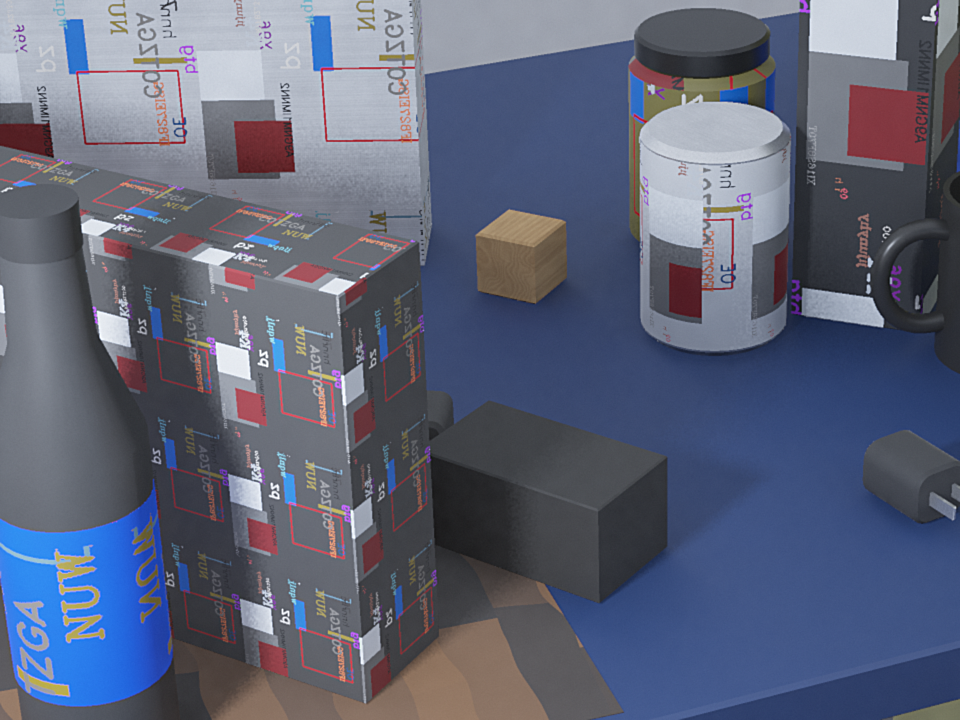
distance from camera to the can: 119cm.
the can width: 7cm.
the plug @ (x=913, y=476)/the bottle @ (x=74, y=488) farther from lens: The plug.
